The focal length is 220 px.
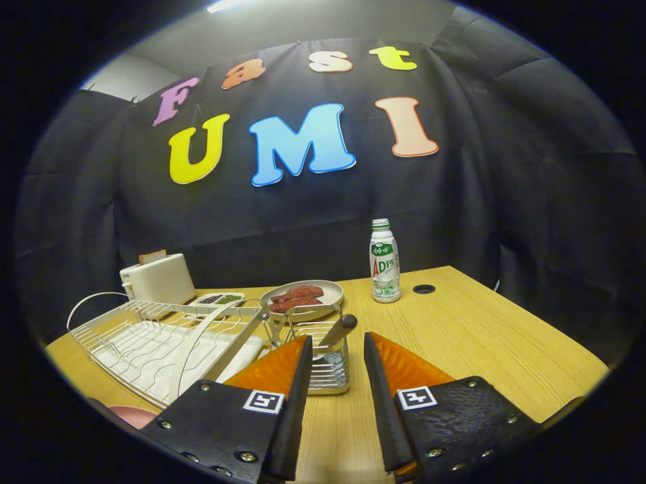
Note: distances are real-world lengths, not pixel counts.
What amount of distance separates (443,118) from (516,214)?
455 millimetres

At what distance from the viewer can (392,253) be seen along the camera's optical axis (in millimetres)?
428

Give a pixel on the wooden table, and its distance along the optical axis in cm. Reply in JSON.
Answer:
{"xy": [478, 343], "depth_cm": 21.9}

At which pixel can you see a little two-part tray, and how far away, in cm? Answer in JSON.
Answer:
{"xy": [219, 298], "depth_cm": 56.0}

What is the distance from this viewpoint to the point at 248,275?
2.312 feet

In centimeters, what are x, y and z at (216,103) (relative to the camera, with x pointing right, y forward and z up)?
(-46.0, 66.4, 67.4)

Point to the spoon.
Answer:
(340,330)

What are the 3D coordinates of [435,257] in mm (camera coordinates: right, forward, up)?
(358, 641, -53)

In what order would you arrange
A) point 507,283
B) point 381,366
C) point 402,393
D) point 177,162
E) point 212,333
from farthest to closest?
point 177,162 → point 507,283 → point 212,333 → point 381,366 → point 402,393

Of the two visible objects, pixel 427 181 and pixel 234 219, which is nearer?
pixel 427 181

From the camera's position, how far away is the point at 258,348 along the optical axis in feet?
1.017

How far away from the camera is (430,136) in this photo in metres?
0.596

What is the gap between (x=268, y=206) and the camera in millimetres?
677

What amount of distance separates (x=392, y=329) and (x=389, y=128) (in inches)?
26.41

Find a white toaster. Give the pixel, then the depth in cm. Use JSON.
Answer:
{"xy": [158, 279], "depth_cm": 45.8}

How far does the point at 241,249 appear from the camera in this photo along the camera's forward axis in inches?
27.49

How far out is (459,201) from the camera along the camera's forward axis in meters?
0.613

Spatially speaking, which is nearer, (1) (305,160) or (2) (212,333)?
(2) (212,333)

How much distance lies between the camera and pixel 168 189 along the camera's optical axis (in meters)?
0.707

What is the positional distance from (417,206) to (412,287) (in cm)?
29.6

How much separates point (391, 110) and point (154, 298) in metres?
0.959

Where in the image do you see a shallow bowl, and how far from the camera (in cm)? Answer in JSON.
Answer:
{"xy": [330, 290], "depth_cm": 54.1}

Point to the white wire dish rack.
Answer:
(155, 339)
